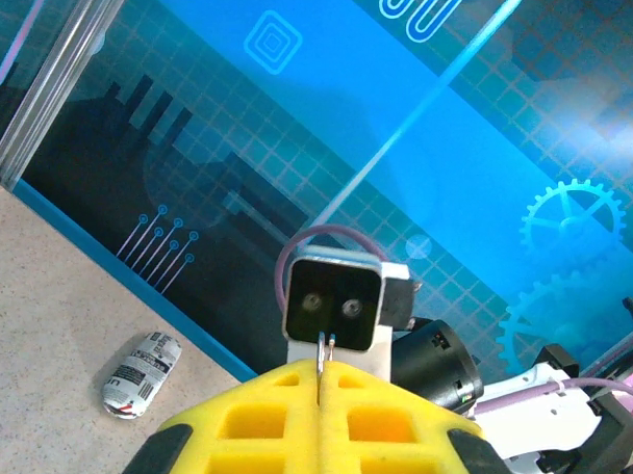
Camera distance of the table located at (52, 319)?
The table located at (52, 319) sits about 0.548 m away.
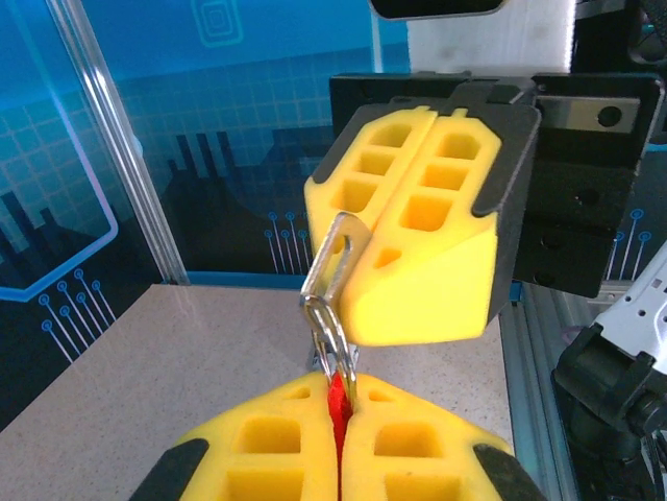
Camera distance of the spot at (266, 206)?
The spot at (266, 206) sits about 0.781 m away.
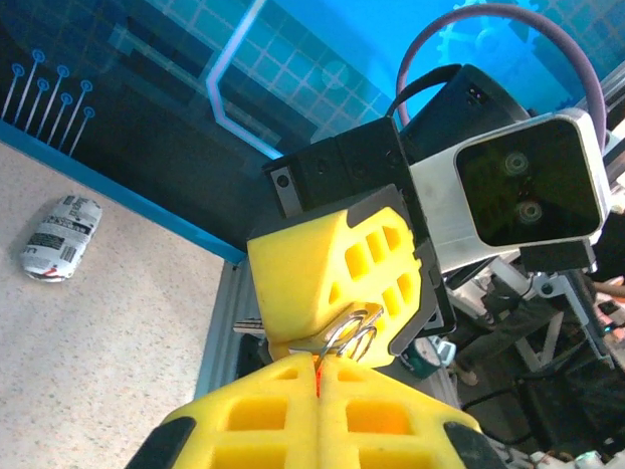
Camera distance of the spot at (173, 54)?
The spot at (173, 54) sits about 0.593 m away.
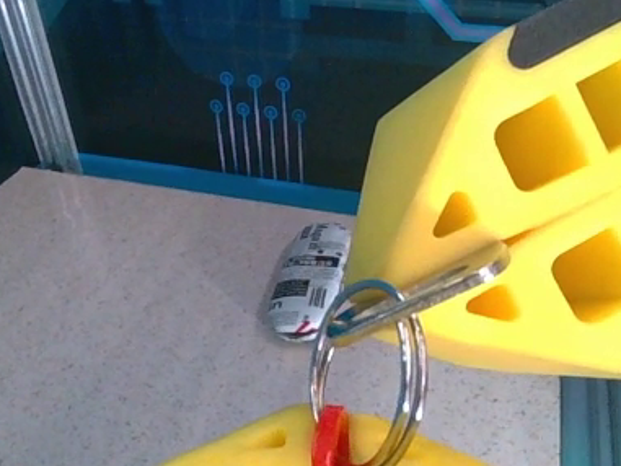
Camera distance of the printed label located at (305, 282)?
The printed label located at (305, 282) sits about 0.599 m away.
